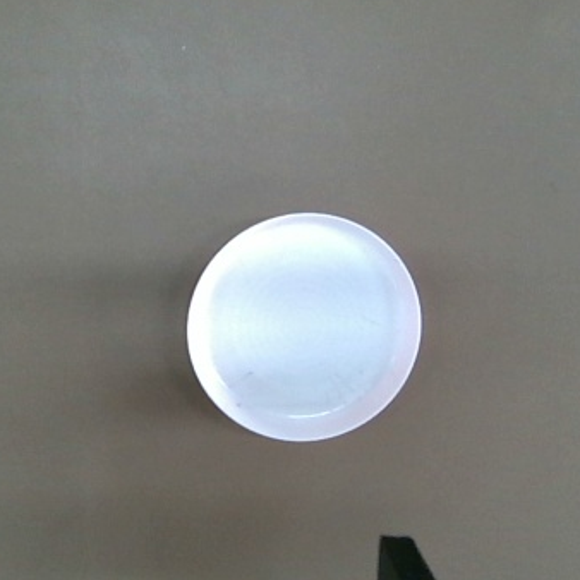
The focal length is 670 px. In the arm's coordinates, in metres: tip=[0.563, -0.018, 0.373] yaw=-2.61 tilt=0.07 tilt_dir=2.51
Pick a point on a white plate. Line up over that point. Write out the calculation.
White plate: pixel (306, 320)
Where the gripper would land: (201, 303)
Gap right in the image ≈ 0.084 m
Gap up in the image ≈ -0.017 m
Image right, in the arm's axes = (cos(yaw), sin(yaw)) = (cos(-2.61), sin(-2.61)) = (-0.862, -0.507)
Image up, in the arm's axes = (-sin(yaw), cos(yaw)) = (0.507, -0.862)
Move = gap right * image right + gap up * image up = 0.084 * (-0.862, -0.507) + (-0.017) * (0.507, -0.862) = (-0.081, -0.028) m
New position = tip + move = (0.563, -0.018) + (-0.081, -0.028) = (0.482, -0.046) m
Length of the move = sqrt((-0.081)^2 + (-0.028)^2) = 0.086 m
Lined up before moving (within 0.02 m)? 0.086 >= 0.02, so no
